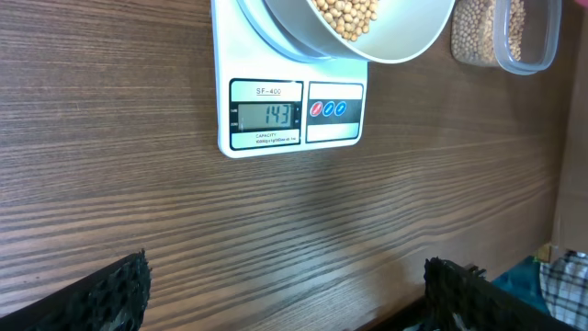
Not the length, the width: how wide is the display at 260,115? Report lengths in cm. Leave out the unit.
1.9
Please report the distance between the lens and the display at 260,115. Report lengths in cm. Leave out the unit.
24.1
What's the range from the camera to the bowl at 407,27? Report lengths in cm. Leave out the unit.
23.5
